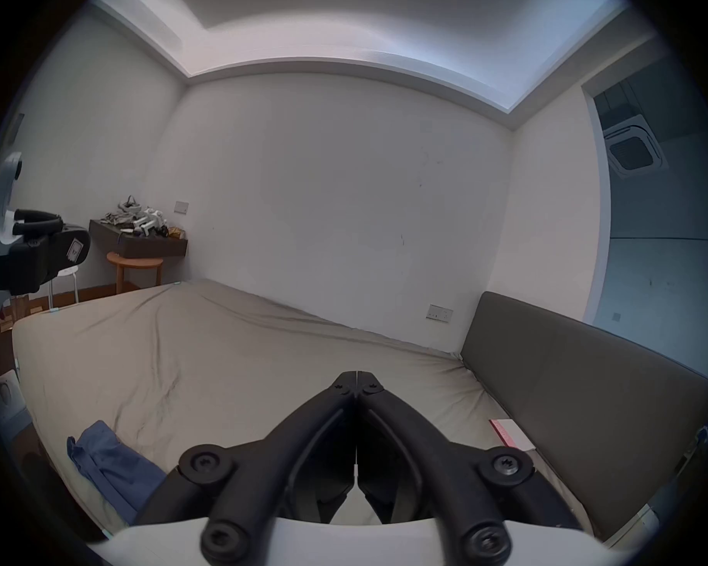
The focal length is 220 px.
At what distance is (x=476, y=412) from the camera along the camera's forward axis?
0.74m

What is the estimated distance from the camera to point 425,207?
132.8 centimetres

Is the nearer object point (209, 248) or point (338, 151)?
point (338, 151)

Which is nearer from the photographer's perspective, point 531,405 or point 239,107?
point 531,405

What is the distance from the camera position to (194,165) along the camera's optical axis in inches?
53.79

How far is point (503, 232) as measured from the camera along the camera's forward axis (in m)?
1.28

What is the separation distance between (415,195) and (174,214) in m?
1.97

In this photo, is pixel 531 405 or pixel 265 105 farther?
pixel 265 105

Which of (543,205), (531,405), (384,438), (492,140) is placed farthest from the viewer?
(492,140)

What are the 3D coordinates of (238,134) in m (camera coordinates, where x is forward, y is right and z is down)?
(1.320, -0.924, -1.178)

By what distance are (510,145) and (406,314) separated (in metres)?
1.59

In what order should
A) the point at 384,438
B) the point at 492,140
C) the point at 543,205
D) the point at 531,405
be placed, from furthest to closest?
1. the point at 492,140
2. the point at 543,205
3. the point at 531,405
4. the point at 384,438

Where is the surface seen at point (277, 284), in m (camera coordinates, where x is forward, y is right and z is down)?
(1.442, -0.523, 0.010)

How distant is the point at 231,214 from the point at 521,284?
1954 mm

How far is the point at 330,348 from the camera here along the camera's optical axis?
1061 millimetres

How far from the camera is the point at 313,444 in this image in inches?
2.28

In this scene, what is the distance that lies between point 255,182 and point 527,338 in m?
1.89

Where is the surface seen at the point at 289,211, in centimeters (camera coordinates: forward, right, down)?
(137.9, -43.1, -47.6)

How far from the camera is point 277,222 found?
4.566 feet

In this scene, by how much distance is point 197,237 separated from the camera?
1.44 metres

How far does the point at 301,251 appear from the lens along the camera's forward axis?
1.41 metres

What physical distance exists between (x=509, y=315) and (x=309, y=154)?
1.60 meters

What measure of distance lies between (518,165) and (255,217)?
1.95 m
